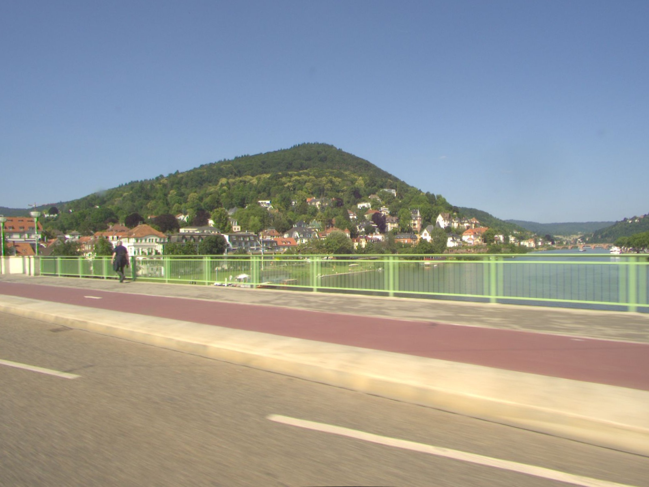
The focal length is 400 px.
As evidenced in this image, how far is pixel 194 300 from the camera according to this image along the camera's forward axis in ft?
34.6

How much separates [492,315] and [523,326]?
0.96 meters

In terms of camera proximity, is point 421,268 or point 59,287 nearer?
point 421,268

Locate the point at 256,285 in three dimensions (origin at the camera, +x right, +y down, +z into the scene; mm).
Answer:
(-2174, 1310, 13009)

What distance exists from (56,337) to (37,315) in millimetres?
2812

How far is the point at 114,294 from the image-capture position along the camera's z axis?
12.7 metres

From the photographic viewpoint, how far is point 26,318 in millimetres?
9778

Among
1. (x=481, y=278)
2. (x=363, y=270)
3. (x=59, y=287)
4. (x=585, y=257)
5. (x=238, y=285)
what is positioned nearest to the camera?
(x=585, y=257)

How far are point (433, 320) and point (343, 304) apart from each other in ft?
8.33

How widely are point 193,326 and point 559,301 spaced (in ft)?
23.2

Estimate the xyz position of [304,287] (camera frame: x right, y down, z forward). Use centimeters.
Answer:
(-57, 126, 1179)

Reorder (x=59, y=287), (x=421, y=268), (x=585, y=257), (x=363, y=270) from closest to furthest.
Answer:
(x=585, y=257)
(x=421, y=268)
(x=363, y=270)
(x=59, y=287)

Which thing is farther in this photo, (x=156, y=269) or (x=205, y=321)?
(x=156, y=269)

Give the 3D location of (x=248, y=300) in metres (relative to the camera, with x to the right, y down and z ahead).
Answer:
(-1.95, 1.41, 10.44)

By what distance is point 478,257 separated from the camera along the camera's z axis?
341 inches

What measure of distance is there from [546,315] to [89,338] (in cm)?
839

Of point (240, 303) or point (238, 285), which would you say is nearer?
point (240, 303)

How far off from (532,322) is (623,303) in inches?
78.6

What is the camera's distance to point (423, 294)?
9.46 m

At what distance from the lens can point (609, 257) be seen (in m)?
7.20

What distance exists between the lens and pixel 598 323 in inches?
251

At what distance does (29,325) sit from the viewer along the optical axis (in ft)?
29.1

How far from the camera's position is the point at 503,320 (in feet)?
22.3
